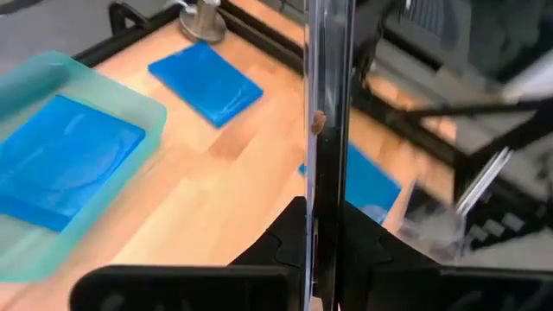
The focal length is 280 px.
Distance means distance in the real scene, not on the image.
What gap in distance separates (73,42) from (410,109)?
179.2 centimetres

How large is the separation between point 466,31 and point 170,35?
3.229ft

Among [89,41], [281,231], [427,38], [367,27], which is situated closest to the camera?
[281,231]

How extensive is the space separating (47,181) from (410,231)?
1.880ft

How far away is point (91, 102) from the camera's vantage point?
0.438 metres

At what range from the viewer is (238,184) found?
1.495ft

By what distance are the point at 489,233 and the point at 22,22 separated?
229.0cm

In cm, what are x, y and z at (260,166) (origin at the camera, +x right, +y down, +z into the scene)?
(-3.2, 1.4, 48.9)

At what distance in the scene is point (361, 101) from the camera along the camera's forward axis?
65.3cm

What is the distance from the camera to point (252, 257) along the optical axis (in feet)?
0.198

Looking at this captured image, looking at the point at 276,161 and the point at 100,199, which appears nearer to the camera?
the point at 100,199

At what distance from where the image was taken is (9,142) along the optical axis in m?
0.360

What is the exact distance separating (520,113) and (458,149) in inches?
6.81

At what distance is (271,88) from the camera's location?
0.606m

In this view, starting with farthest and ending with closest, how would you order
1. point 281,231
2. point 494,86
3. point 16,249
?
point 494,86 → point 16,249 → point 281,231

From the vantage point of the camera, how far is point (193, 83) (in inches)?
20.90

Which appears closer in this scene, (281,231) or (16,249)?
(281,231)

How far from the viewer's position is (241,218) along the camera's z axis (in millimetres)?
426

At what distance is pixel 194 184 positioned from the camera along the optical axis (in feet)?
1.412

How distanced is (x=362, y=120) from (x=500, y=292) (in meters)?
0.646

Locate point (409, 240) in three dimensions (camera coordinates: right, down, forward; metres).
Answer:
(0.237, 0.149, 0.504)

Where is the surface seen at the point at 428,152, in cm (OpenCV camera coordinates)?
(35.4, -1.4, 66.1)
